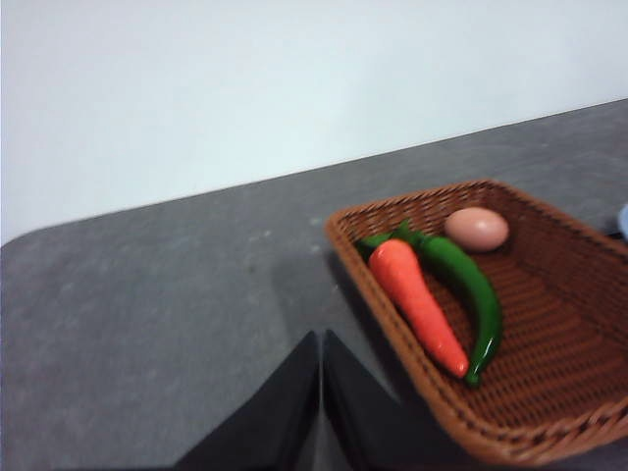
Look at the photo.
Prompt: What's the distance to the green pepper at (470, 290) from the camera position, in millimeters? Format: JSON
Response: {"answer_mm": 352}

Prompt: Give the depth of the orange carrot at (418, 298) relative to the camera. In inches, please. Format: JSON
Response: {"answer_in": 13.5}

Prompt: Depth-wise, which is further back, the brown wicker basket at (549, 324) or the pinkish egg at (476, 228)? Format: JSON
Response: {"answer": "pinkish egg"}

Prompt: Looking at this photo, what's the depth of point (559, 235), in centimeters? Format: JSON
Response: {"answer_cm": 38.1}

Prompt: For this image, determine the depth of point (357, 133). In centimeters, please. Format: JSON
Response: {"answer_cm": 78.5}

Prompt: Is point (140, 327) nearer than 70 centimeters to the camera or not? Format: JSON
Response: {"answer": true}

